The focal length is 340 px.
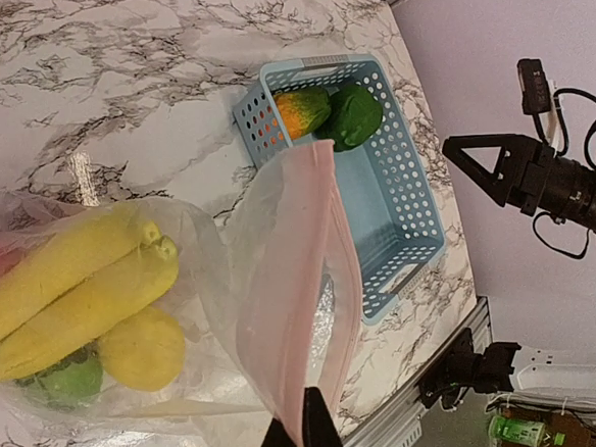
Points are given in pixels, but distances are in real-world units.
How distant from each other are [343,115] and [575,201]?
0.280 m

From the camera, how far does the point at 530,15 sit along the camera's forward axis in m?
0.464

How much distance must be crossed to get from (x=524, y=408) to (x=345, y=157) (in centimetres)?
77.6

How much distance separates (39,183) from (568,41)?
801 millimetres

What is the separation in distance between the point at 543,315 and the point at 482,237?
237 millimetres

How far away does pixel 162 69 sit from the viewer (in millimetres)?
336

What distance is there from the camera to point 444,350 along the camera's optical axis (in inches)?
23.01

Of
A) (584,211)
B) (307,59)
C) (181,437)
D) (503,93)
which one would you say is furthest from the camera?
(503,93)

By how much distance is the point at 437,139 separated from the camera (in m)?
0.658

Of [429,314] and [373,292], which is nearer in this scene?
[373,292]

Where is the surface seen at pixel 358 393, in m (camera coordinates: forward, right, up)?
(0.447, 0.086, -0.242)

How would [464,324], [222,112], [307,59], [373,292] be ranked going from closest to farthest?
1. [307,59]
2. [222,112]
3. [373,292]
4. [464,324]

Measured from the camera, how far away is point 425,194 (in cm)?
46.5

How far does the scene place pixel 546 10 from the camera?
0.436 meters

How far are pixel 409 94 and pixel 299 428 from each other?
0.661m

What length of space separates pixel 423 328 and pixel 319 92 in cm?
42.1

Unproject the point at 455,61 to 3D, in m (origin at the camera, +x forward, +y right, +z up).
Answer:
(0.611, 0.327, 0.335)

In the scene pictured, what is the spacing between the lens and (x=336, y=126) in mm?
412

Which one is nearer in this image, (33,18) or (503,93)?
(33,18)

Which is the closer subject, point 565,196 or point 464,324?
point 565,196

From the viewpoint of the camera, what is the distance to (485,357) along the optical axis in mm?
511

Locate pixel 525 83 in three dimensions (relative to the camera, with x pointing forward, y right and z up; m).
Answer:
(0.253, 0.210, 0.129)

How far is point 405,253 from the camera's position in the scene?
47.9cm
